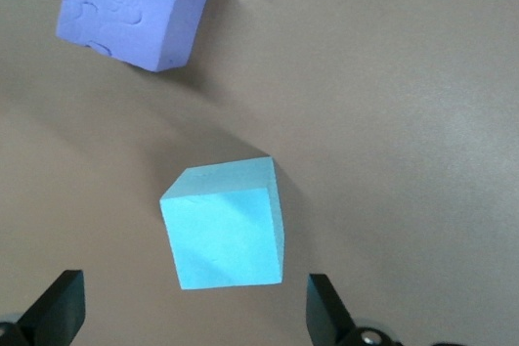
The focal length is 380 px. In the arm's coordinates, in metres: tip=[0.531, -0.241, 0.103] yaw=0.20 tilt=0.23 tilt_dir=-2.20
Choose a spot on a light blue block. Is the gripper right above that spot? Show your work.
Light blue block: pixel (222, 214)
Going straight down, the gripper lands at: (216, 239)
Gap right in the image ≈ 0.004 m
Gap up in the image ≈ 0.015 m
Image right, in the arm's axes = (cos(yaw), sin(yaw)) = (cos(0.20), sin(0.20)) = (0.980, 0.199)
Image up, in the arm's axes = (-sin(yaw), cos(yaw)) = (-0.199, 0.980)
Move = gap right × image right + gap up × image up = 0.004 × (0.980, 0.199) + 0.015 × (-0.199, 0.980) = (0.001, 0.015) m
Target = tip + move = (0.531, -0.241) + (0.001, 0.015) = (0.532, -0.226) m
Length of the move = √(0.001² + 0.015²) = 0.015 m
Lined up (within 0.02 m)? 0.015 < 0.02, so yes
